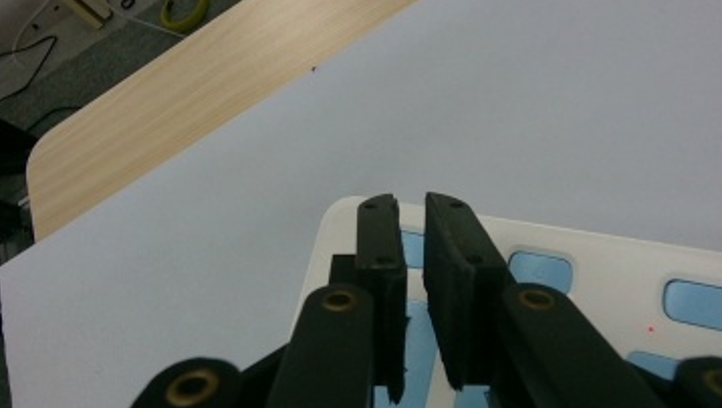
[INFO] depth to the blue socket faces at pixel (704, 303): 4.5 inches
[INFO] point (618, 19) depth (from camera): 7.0 inches
[INFO] farther of point (593, 106) and point (208, 63): point (208, 63)
[INFO] 3D dist point (208, 63) to the blue socket faces at pixel (704, 303): 10.7 inches
[INFO] depth of point (539, 332): 2.5 inches
[INFO] point (198, 314) to point (539, 332) straight line: 6.5 inches
[INFO] point (198, 314) depth (from camera): 7.6 inches
